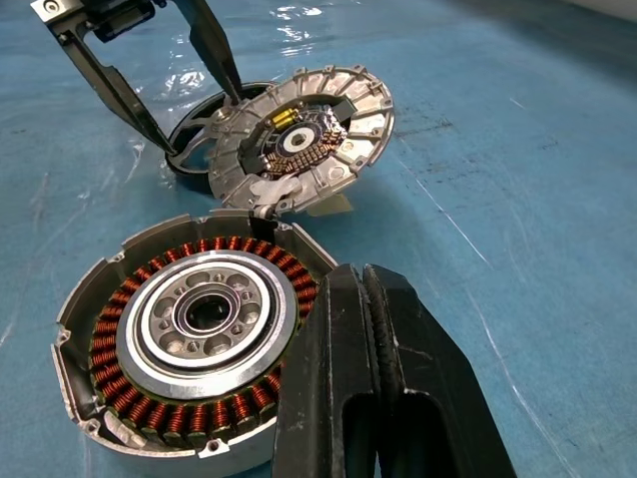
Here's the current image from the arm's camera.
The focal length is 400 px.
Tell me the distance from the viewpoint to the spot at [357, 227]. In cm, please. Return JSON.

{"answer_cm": 21}

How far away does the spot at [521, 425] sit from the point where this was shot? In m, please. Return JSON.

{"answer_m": 0.14}

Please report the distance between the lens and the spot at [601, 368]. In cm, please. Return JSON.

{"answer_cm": 15}

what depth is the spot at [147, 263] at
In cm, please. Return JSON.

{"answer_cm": 16}

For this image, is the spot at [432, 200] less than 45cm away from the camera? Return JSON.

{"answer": true}

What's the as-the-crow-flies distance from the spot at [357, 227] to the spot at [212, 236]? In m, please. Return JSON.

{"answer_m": 0.08}

